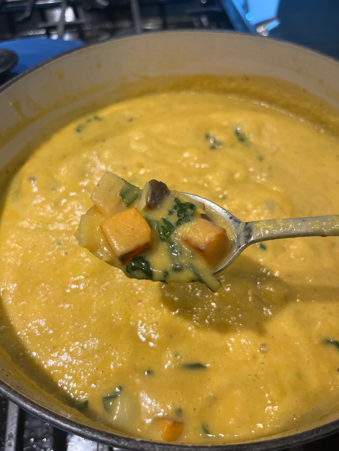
(1) please estimate depth for the chopped herb at pixel (205, 279)
[A] 0.289 m [B] 0.181 m
Solution: B
(2) depth check: the spot at pixel (296, 294) vs the orange butternut squash cube at pixel (127, 234), which is farther
[A] the orange butternut squash cube at pixel (127, 234) [B] the spot at pixel (296, 294)
Solution: B
(3) Quick check: how far is the orange butternut squash cube at pixel (127, 234) from the chopped herb at pixel (205, 279)?
[A] 0.036 m [B] 0.237 m [C] 0.126 m [D] 0.067 m
Solution: A
(4) What's the distance from my viewpoint to the pale celery root cube at pixel (94, 235)?
[A] 0.110 m [B] 0.188 m
Solution: B
(5) What is the distance between the camera and the spot at pixel (325, 243)?
[A] 0.744 m [B] 0.340 m [C] 0.230 m [D] 0.503 m
Solution: C
(6) What depth does the camera see the sliced mushroom at pixel (156, 193) at?
[A] 0.192 m [B] 0.125 m [C] 0.081 m [D] 0.296 m
Solution: A
(7) Compute the depth of the spot at pixel (304, 379) in camera coordinates.
[A] 0.194 m [B] 0.026 m [C] 0.051 m [D] 0.099 m
Solution: A
(8) Let me know the depth of the spot at pixel (129, 352).
[A] 0.936 m [B] 0.199 m [C] 0.431 m
Solution: B
